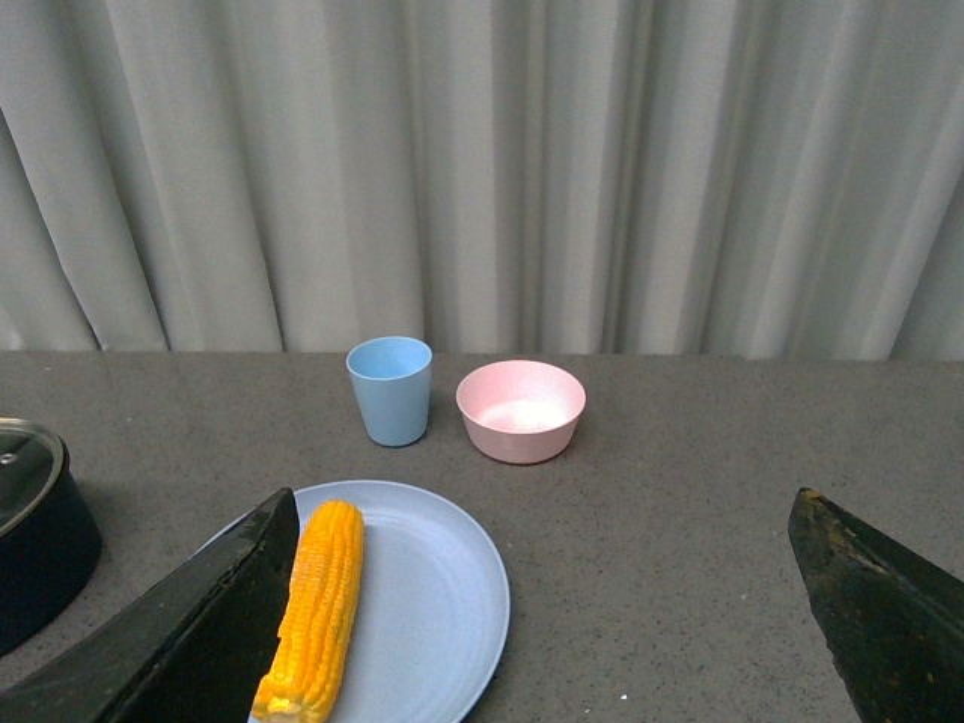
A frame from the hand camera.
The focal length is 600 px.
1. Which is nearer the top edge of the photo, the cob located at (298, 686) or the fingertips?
The fingertips
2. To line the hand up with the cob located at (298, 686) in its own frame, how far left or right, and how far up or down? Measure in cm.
Left: 10.5 centimetres, then down: 23.1 centimetres
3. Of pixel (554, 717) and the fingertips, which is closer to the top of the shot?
The fingertips
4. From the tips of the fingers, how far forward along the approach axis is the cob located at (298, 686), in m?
0.111 metres
